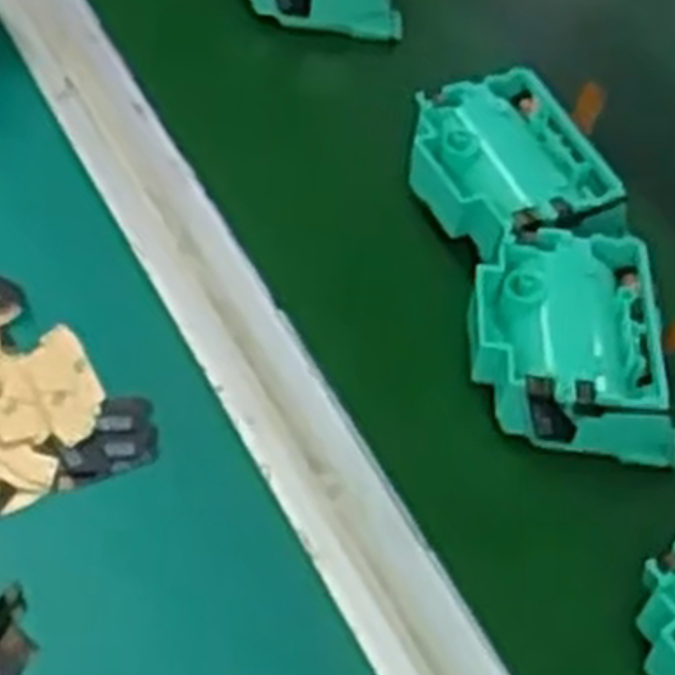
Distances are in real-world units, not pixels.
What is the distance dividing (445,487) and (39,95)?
0.734ft

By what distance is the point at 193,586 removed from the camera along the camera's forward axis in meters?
0.43

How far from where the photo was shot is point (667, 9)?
0.69 metres

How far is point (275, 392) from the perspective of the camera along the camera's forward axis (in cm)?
47.5

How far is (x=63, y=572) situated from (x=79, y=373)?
0.07m

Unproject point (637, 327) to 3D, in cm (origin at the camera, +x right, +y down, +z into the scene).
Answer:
(10.7, -0.3, 48.6)

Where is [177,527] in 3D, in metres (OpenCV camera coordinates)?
(-0.051, 0.060, 0.443)

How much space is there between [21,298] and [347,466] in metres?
0.13

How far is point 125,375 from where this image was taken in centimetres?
47.3

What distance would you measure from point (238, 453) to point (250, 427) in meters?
0.01

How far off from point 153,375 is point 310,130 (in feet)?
0.60

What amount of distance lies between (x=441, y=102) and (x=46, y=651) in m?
0.25

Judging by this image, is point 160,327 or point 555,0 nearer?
point 160,327

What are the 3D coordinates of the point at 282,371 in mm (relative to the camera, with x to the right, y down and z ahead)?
(-19, 12, 482)

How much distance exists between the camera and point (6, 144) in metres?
0.53

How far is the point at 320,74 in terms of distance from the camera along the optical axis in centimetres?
61.6

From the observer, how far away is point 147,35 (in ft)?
2.06

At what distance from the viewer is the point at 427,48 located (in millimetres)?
617

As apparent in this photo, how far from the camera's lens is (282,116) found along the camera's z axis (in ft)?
2.03

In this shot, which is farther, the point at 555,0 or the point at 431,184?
the point at 555,0
